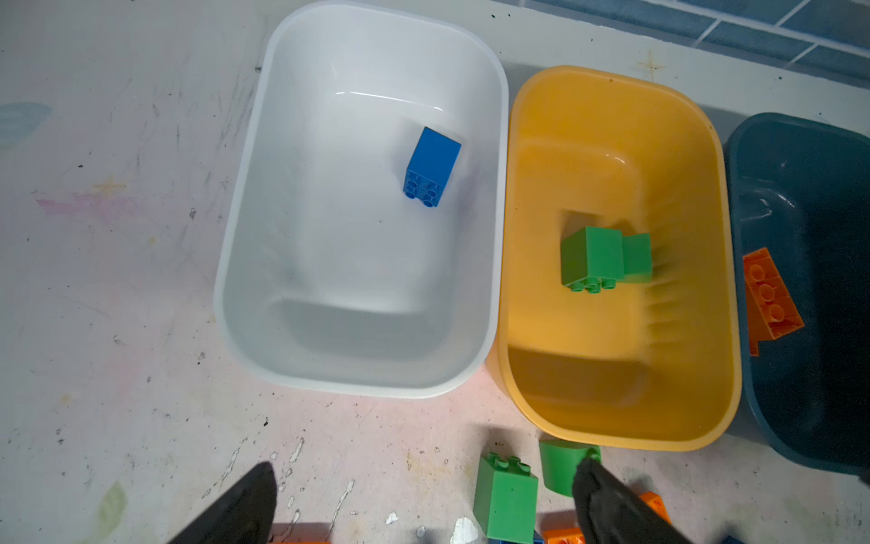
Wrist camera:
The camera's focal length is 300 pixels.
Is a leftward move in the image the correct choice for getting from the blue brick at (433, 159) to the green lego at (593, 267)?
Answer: no
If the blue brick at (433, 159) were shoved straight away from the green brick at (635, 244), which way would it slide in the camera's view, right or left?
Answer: left
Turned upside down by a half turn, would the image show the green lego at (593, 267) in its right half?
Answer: no
